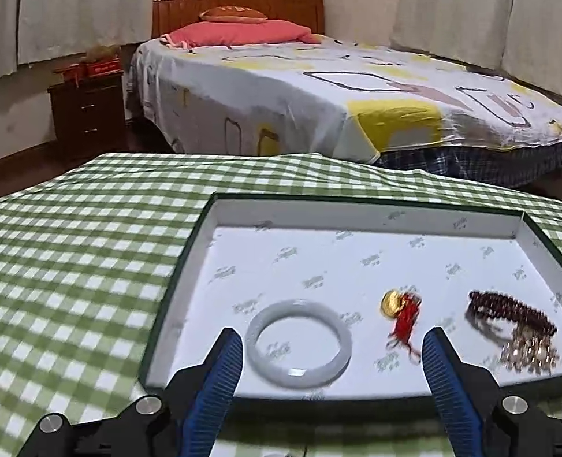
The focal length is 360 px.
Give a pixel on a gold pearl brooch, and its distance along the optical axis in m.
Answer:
(530, 353), 0.189 m

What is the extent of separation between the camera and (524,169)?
2.904ft

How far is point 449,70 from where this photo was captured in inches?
51.72

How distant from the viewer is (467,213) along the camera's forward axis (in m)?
0.319

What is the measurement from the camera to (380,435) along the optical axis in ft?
0.541

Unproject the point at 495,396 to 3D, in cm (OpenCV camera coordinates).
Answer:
(5.2, 4.2, 6.9)

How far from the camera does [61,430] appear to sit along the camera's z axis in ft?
0.205

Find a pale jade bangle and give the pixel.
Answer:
[298,351]

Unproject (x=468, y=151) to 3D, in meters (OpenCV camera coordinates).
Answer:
(0.398, -0.172, 0.679)

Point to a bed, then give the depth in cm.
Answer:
(363,104), 53.1 cm

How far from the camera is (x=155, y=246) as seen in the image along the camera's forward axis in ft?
1.032

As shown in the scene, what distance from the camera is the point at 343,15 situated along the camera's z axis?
2311 millimetres

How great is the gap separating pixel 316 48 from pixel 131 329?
1736 mm

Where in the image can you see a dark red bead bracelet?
(509, 312)

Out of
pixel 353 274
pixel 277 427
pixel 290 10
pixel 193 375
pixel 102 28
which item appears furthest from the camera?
pixel 290 10

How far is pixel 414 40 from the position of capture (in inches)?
69.67

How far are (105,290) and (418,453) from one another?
252 millimetres

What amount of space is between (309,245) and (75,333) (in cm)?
20.9

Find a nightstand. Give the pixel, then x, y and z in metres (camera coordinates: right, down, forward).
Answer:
(84, 116), at (-1.122, -0.625, 1.717)

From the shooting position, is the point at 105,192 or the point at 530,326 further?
the point at 105,192

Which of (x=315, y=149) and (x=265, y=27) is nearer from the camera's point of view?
(x=315, y=149)
